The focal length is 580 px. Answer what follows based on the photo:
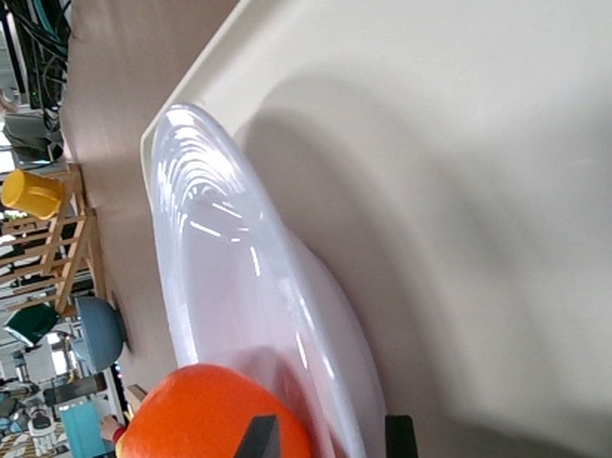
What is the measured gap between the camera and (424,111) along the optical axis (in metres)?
0.138

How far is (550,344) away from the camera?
4.54 inches

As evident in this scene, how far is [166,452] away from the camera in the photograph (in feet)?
0.615

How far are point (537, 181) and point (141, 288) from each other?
2.101ft

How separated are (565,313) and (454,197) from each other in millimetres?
38

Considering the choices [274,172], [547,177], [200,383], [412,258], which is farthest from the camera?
[274,172]

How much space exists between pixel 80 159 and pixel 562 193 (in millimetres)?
977

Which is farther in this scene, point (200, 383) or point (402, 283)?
point (200, 383)

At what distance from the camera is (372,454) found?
0.164 m

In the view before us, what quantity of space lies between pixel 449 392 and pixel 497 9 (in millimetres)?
98

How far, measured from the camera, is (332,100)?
0.580 ft

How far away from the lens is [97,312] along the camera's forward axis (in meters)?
0.986

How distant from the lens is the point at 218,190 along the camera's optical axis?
22.5 cm

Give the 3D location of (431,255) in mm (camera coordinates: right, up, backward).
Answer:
(33, -7, -148)

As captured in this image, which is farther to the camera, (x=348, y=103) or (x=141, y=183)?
(x=141, y=183)

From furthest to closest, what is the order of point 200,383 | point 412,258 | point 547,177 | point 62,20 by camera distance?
point 62,20 → point 200,383 → point 412,258 → point 547,177

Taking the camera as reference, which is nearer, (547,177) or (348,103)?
(547,177)

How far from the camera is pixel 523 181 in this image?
113 millimetres

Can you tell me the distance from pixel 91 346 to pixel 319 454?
33.83 inches

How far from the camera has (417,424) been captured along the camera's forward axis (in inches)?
6.83

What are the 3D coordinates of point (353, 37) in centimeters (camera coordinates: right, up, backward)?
(1.3, 5.3, -15.9)

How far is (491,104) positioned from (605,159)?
29 mm

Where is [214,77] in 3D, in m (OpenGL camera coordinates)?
(-0.041, 0.068, -0.264)
